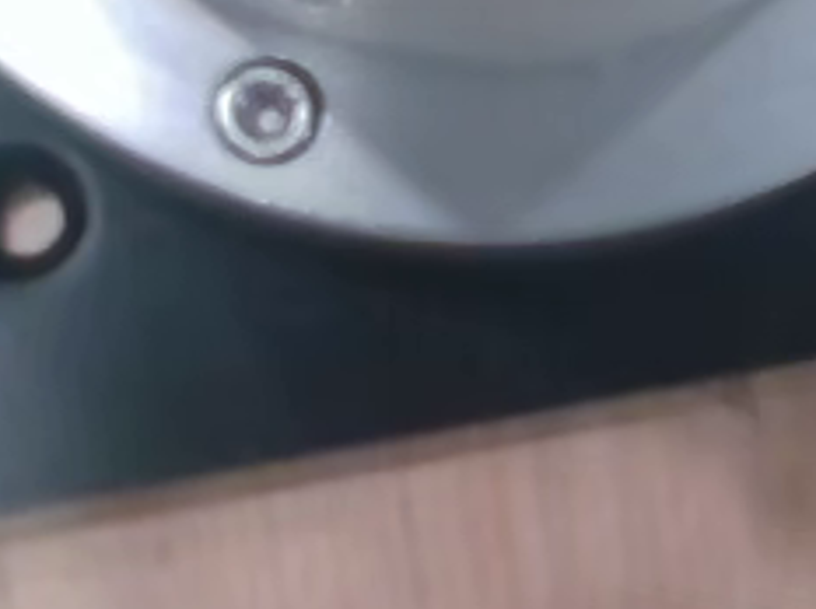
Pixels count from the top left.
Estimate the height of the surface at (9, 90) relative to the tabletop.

Relative to the tabletop, the height of the surface at (9, 90) is 0.0 cm.

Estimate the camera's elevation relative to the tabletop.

The lens's height over the tabletop is 18.1 cm.

